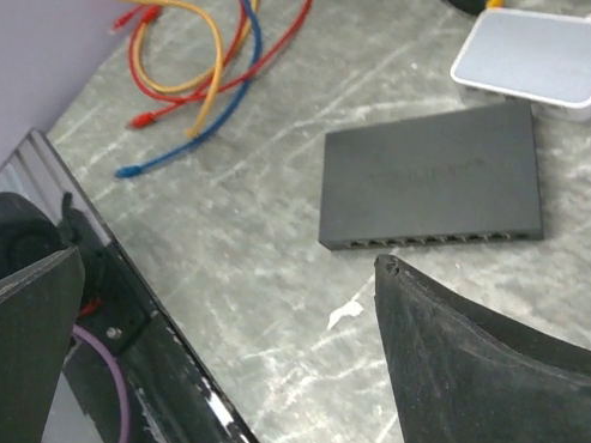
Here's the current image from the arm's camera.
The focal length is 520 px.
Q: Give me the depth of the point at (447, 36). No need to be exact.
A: About 461 millimetres.
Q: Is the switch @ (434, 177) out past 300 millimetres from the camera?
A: Yes.
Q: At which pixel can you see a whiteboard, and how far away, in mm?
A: Not in this picture.
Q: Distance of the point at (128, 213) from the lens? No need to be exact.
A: About 570 millimetres.
